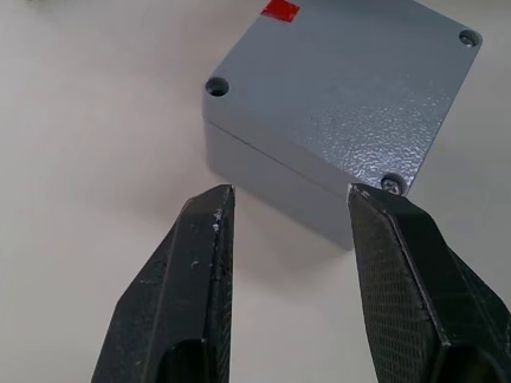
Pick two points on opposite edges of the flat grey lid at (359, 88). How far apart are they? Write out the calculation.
Real size ≈ 7.1 cm
Edges: (247, 33), (438, 128)
Apparent size = √((438 − 247)² + (128 − 33)²) = 213 px
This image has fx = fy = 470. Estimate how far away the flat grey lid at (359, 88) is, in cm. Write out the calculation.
Distance from the camera = focal length × real size / apparent size = 470 × 7.1 / 213 = 15.7 cm
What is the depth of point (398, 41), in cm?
16.4
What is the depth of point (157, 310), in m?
0.062
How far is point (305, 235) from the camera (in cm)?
19.1
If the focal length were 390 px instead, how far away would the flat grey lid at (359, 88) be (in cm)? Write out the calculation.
Distance from the camera = focal length × real size / apparent size = 390 × 7.1 / 213 = 13.0 cm
